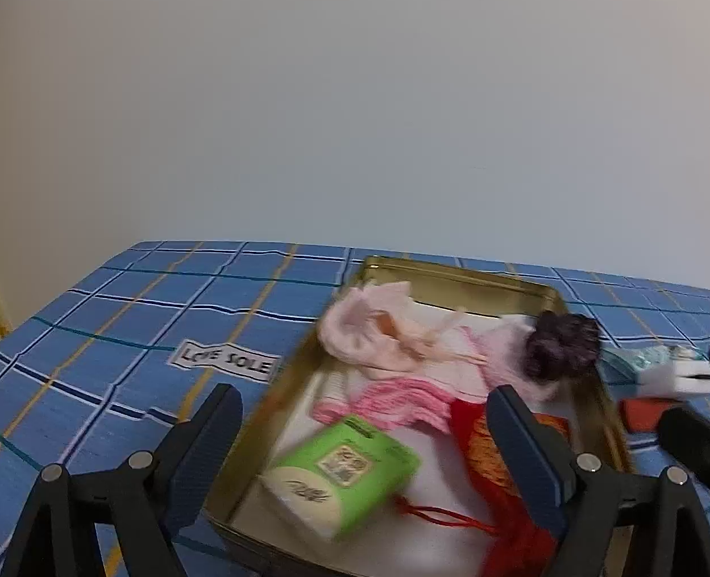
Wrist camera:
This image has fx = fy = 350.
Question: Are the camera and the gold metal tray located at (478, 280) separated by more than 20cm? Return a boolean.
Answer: True

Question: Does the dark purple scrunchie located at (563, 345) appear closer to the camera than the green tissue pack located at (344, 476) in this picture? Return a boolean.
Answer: False

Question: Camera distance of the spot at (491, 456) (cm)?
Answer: 15cm.

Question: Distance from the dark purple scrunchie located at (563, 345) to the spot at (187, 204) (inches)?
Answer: 21in.

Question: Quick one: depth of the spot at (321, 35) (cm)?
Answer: 38cm.

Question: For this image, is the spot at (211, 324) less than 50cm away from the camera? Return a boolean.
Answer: True

